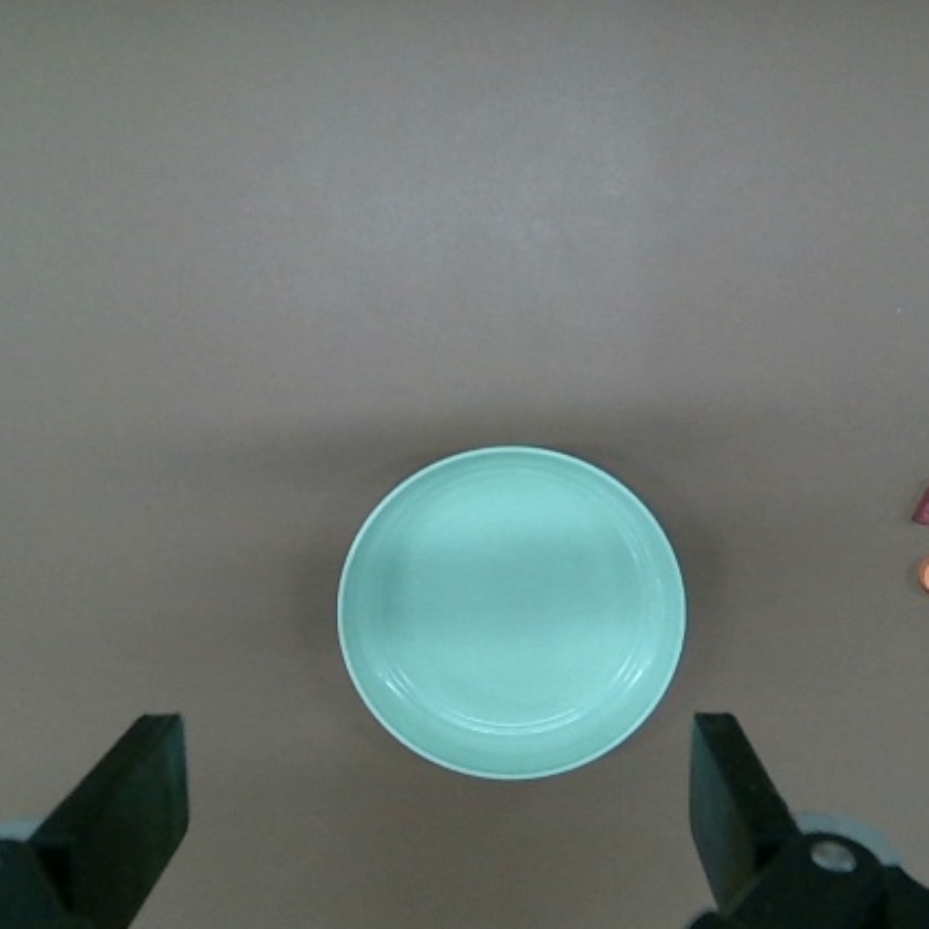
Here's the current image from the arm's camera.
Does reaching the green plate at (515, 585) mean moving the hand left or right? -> right
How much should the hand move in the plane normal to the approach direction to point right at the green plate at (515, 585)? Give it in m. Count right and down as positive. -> (0.022, 0.071)
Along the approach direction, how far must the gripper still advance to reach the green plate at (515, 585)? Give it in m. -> 0.333
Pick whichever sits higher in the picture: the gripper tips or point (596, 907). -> the gripper tips
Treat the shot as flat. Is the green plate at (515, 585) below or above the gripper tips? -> above
